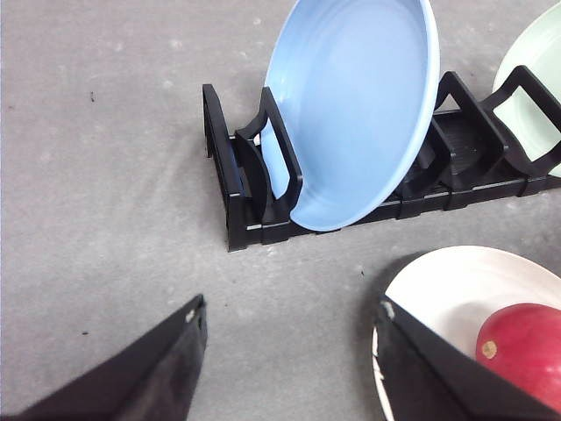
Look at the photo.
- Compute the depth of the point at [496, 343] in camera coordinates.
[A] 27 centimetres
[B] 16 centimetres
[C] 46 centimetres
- A
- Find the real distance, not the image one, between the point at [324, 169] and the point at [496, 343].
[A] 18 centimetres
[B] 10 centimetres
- A
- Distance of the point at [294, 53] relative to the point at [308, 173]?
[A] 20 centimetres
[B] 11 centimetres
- B
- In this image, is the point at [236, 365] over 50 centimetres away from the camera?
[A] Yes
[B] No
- B
